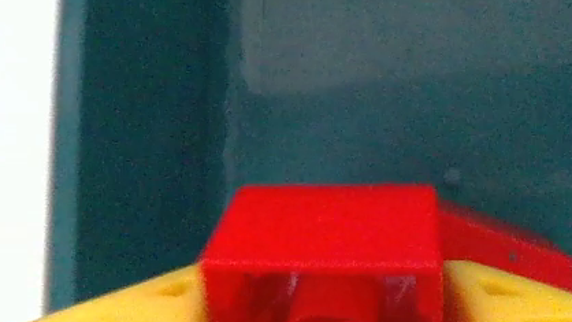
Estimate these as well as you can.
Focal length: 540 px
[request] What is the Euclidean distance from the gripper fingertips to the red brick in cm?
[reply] 1.8
